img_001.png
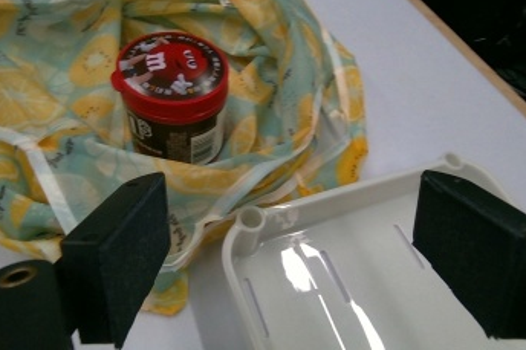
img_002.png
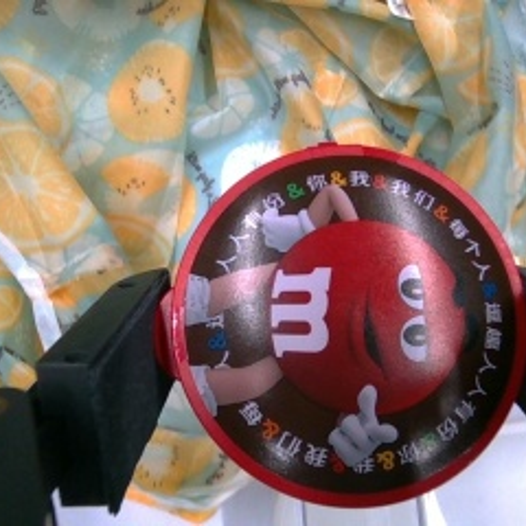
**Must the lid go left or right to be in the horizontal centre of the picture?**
left

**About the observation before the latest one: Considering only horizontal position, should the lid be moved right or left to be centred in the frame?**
right

